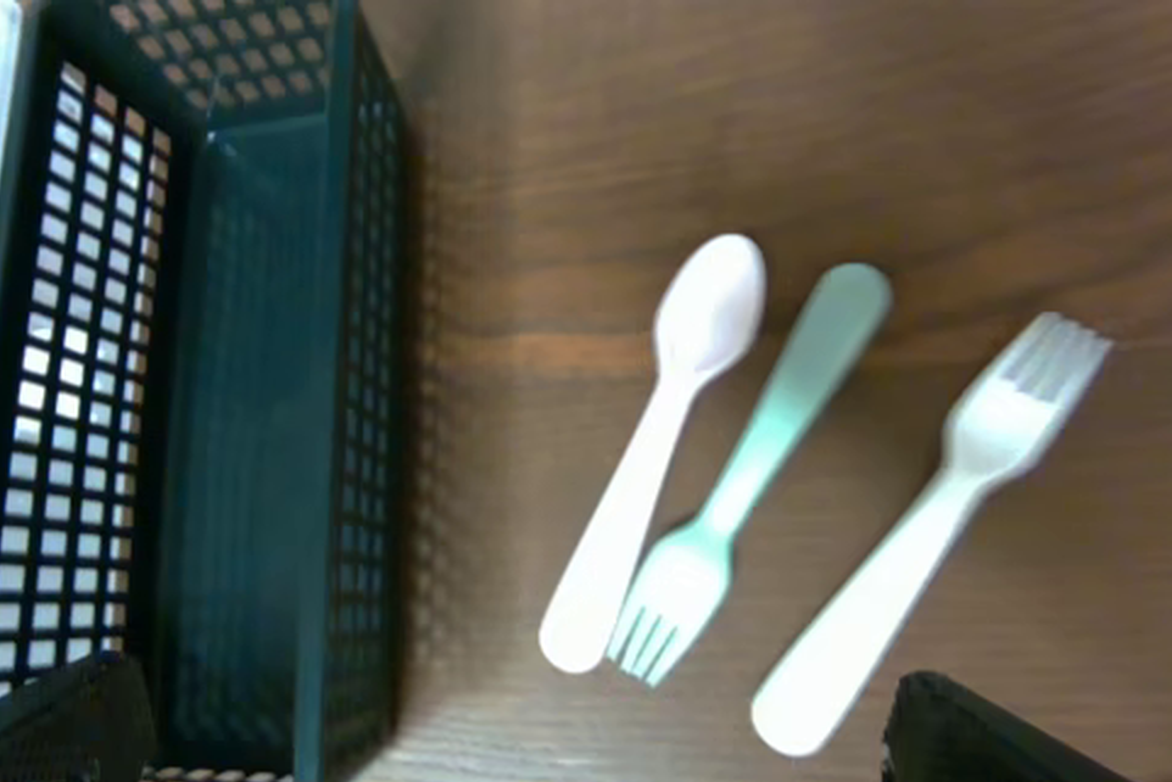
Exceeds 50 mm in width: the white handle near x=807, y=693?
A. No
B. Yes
A
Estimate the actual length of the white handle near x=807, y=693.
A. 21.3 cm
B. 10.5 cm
B
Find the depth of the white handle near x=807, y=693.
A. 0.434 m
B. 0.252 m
B
